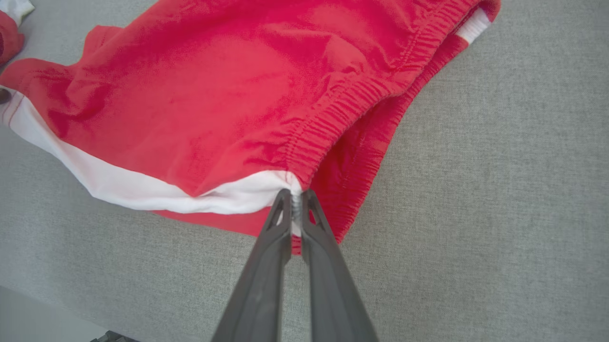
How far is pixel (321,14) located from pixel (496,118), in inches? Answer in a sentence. The estimated distance from pixel (496,118) to pixel (321,14) is 5.5 in.
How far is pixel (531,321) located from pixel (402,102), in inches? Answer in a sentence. The estimated distance from pixel (402,102) to pixel (531,321) is 5.9 in.
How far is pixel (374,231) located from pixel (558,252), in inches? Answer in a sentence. The estimated distance from pixel (558,252) to pixel (374,231) is 4.1 in.
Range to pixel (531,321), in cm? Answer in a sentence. Looking through the camera, pixel (531,321) is about 12.4 cm away.
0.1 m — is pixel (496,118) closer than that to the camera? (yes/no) No.
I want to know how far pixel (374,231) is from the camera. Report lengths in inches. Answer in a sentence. The estimated depth of pixel (374,231) from the camera is 5.7 in.
